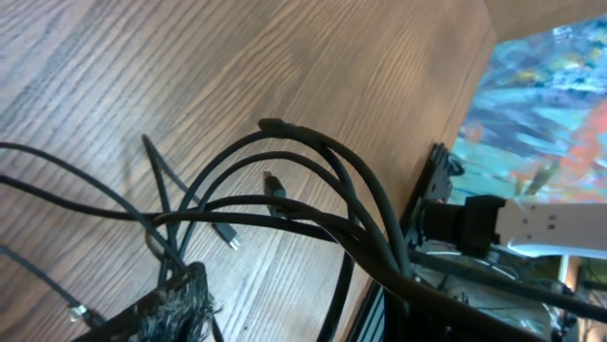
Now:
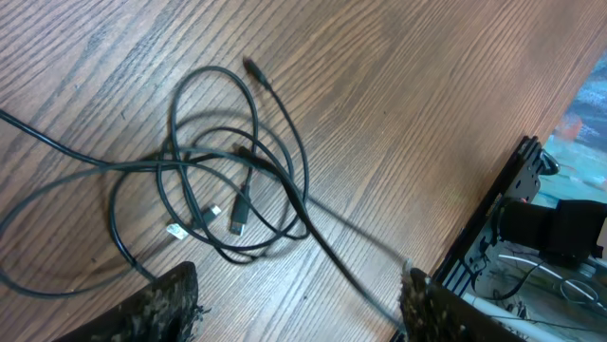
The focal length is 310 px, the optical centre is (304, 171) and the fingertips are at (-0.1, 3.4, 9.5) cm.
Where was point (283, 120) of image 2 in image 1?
[202, 151]
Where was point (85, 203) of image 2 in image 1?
out of view
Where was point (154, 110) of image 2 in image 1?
[53, 155]
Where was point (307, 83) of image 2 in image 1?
[223, 113]
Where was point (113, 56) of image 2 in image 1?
out of view
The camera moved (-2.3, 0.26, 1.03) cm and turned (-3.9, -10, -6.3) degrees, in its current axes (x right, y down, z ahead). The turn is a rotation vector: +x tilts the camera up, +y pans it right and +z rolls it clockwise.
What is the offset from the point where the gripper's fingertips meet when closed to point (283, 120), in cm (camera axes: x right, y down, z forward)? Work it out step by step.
Same point in image 1: (202, 151)
Lens distortion: small
Corrected for the turn = (202, 151) rotated by (3.9, 10, 6.3) degrees = (262, 123)
Shift in x = 262 - 283 = -21 px
Pixels from centre = 262 - 304 = -42 px
Depth = (focal length * move right - pixels from centre * move ahead) / shift = (310 * (-2.3) - (-42) * 1.03) / (-21) = (-713 - (-43.26)) / (-21) = -669.74 / (-21) = 31.9 cm
Right of the camera = (x - centre x) * depth / focal length = (283 - 304) * 31.9 / 310 = -2.2 cm
Down from the camera = (y - centre y) * depth / focal length = (120 - 171) * 31.9 / 310 = -5.2 cm
Offset = (right, down, depth) - fingertips = (-2.2, -5.2, 31.9) - (-0.1, 3.4, 9.5) = (-2.1, -8.6, 22.4) cm
Between the fingers? no
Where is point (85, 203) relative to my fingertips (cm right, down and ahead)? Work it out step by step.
Same point in image 1: out of view, so can't triangulate
Depth ~ 24.7 cm
Right of the camera ~ -17.7 cm
Down from the camera ~ 2.6 cm
Offset = (right, down, depth) - fingertips = (-17.7, 2.6, 24.7) - (-0.1, 3.4, 9.5) = (-17.6, -0.8, 15.2) cm
Between the fingers? no
